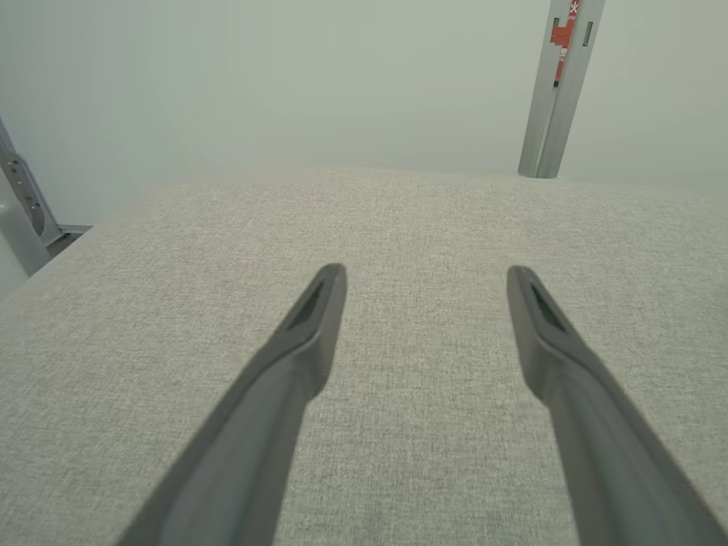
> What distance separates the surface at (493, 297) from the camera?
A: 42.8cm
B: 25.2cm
B
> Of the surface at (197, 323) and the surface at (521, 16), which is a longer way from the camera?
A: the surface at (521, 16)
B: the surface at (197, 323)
A
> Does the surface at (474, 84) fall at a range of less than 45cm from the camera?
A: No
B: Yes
A
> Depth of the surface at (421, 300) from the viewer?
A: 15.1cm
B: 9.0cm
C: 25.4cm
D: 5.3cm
C
